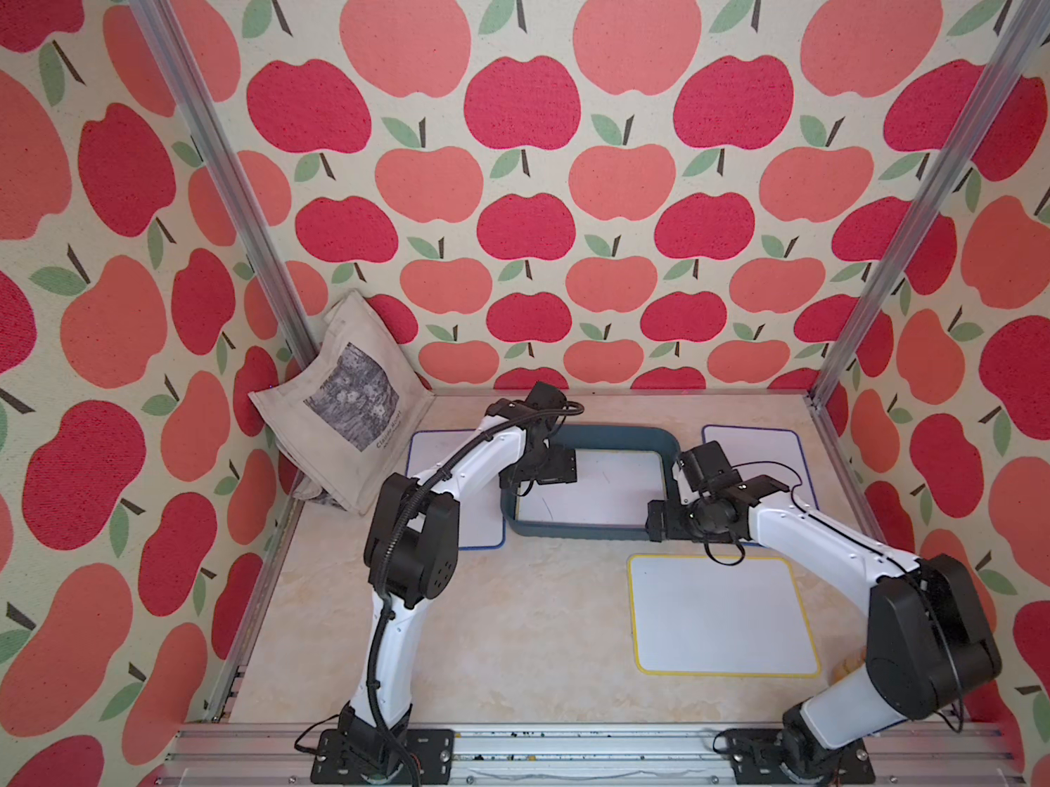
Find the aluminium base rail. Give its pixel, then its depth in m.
(546, 785), 0.738 m
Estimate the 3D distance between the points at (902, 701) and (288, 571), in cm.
93.0
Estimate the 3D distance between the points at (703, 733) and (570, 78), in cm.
104.5
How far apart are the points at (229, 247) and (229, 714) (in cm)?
77.7
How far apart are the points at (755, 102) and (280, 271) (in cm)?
90.0
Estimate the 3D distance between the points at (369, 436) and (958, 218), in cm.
111.9
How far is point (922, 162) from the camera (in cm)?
87.3
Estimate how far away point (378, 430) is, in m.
1.045
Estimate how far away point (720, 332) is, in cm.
115.5
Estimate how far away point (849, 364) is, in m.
1.157
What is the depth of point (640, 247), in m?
1.005
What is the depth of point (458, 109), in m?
0.832
